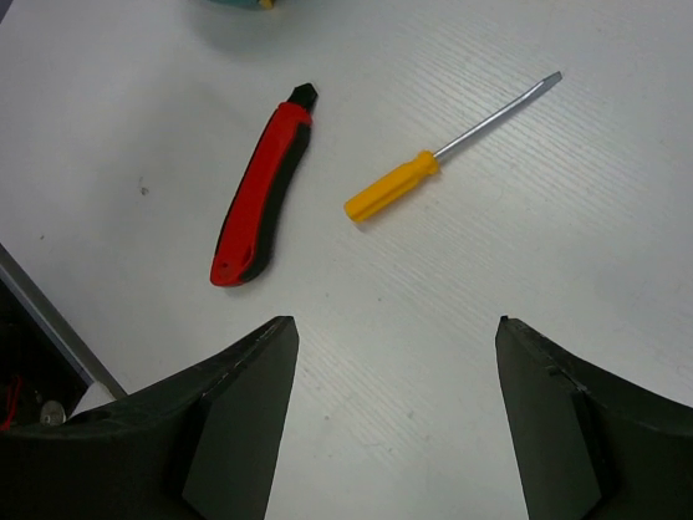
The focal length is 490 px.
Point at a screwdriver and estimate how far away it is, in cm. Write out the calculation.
Position in the image: (391, 187)
Edges: (348, 214), (561, 76)
Size in pixels = √((561 - 348)² + (214 - 76)²) = 254 px
True size ≈ 15.8 cm
Distance from the camera = focal length × true size / size in pixels = 490 × 15.8 / 254 = 30.5 cm
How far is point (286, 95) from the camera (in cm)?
36.9
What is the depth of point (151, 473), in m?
0.065
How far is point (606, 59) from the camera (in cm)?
29.2
